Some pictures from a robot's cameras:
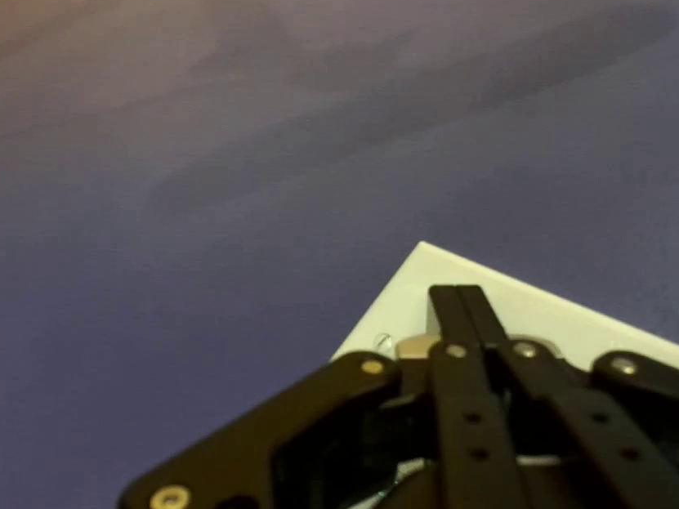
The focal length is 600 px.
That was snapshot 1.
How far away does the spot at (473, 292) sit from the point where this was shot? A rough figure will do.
about 159 mm
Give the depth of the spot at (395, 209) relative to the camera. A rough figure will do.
about 246 mm
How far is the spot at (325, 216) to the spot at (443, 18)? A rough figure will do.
about 138 mm
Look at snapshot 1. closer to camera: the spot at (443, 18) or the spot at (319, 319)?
the spot at (319, 319)
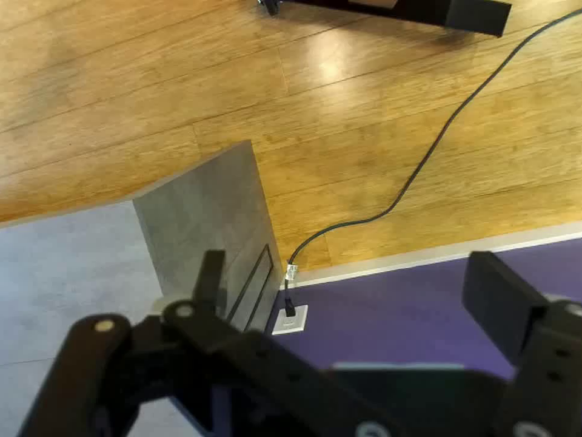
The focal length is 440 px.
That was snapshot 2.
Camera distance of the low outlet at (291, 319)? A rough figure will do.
about 1107 mm
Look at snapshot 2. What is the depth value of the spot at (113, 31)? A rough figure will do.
about 1198 mm
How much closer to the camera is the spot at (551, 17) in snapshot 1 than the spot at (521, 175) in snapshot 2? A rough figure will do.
909 mm
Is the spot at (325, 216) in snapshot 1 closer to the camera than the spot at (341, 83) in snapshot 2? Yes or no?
yes
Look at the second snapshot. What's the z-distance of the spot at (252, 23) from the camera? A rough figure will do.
about 1144 mm
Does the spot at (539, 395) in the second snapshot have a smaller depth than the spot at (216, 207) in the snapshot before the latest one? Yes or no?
yes
